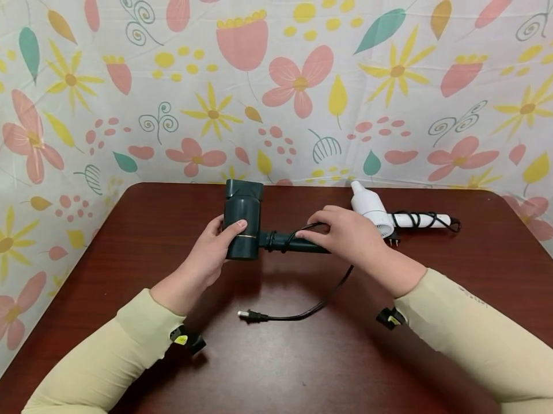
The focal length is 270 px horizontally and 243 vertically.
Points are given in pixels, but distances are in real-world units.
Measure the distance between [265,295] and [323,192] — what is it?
385 millimetres

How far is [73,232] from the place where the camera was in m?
0.521

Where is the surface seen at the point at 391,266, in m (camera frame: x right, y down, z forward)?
(0.150, 0.086, 0.366)

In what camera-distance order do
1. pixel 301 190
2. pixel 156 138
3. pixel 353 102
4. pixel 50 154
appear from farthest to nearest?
pixel 301 190, pixel 156 138, pixel 353 102, pixel 50 154

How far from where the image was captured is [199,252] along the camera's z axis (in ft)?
1.339

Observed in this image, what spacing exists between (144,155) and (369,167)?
0.582 meters

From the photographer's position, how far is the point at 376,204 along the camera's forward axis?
2.075 ft

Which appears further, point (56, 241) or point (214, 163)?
point (214, 163)

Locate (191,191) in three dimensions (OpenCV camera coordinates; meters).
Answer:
(-0.283, -0.059, 0.896)

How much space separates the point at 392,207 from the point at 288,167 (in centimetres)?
31.8

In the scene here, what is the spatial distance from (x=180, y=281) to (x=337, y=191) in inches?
20.67

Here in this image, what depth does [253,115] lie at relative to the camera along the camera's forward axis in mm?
585

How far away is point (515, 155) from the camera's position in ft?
2.209

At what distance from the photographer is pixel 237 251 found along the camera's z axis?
1.457ft

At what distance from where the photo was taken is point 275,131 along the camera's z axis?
0.627m

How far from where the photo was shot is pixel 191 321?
0.486 meters

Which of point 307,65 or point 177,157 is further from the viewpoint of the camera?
point 177,157

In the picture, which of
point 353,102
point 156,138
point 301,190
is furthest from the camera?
point 301,190

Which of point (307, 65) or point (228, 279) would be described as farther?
point (228, 279)

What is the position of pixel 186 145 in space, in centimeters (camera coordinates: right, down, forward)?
(-22.2, -17.0, 66.7)

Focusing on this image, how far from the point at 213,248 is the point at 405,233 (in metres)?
0.432

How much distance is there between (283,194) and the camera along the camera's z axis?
844 millimetres

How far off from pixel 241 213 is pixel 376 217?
0.296 meters
